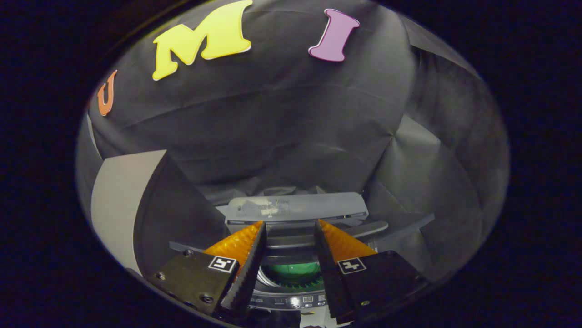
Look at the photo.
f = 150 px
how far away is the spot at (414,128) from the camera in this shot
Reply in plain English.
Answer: The range from the camera to the spot at (414,128) is 40.4 centimetres.
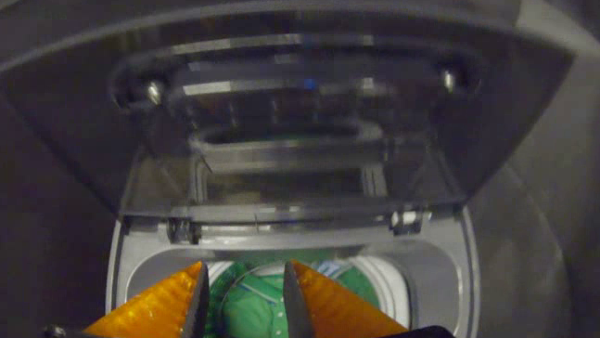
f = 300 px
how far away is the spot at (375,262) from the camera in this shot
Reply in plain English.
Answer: The range from the camera to the spot at (375,262) is 32.3 centimetres.
